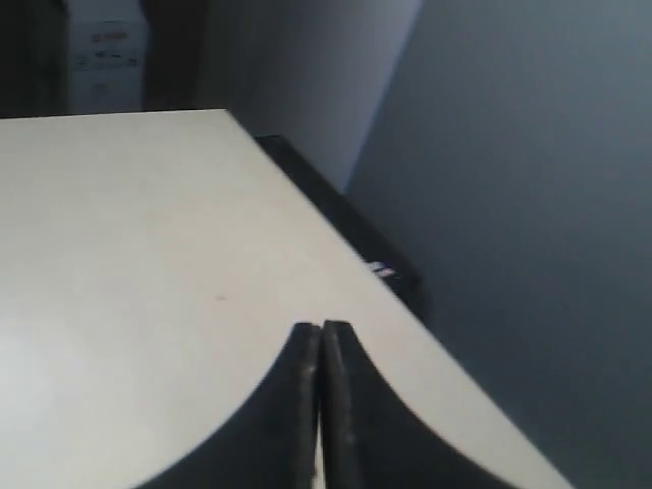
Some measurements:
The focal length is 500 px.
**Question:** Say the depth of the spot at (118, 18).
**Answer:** Approx. 138.0 centimetres.

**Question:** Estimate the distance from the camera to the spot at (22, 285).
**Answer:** Approx. 48.4 centimetres.

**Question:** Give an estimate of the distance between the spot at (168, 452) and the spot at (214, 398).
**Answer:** Approx. 5.9 centimetres.

